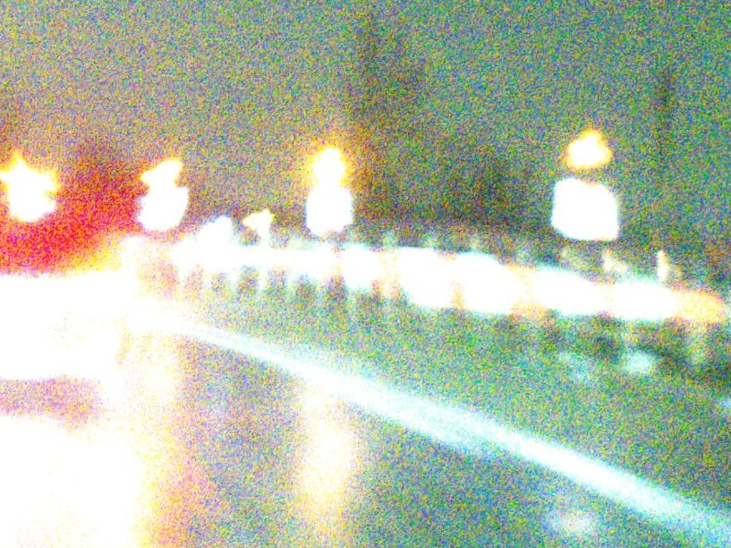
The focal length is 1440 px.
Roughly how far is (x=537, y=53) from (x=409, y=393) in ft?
15.2

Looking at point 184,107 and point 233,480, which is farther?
point 184,107

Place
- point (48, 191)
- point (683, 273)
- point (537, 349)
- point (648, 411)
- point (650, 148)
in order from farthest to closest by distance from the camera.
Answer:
point (48, 191), point (537, 349), point (650, 148), point (683, 273), point (648, 411)

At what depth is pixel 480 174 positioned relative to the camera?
57.0ft

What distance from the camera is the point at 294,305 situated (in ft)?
83.3

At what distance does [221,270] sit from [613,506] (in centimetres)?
2016

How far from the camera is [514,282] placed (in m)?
17.9

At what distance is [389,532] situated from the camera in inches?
309

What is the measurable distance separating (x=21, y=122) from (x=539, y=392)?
26.5 meters

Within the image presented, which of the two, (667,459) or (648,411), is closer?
(667,459)

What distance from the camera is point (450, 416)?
1330 centimetres

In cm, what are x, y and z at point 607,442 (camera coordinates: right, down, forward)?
(185, 123, 1149)

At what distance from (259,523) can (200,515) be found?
18.4 inches

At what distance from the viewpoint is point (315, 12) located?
2437 centimetres

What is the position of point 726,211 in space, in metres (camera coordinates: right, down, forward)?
(4.14, -0.70, 17.13)

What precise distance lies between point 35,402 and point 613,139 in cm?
877

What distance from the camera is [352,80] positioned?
80.3 feet

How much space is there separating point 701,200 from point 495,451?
728 centimetres

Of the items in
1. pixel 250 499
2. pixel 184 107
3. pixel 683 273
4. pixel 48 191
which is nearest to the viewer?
pixel 250 499

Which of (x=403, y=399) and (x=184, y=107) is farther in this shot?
(x=184, y=107)

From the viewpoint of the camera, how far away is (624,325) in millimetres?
15551

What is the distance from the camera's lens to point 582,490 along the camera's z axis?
907cm

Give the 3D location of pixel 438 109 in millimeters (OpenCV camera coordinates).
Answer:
(1230, -2655, 24535)
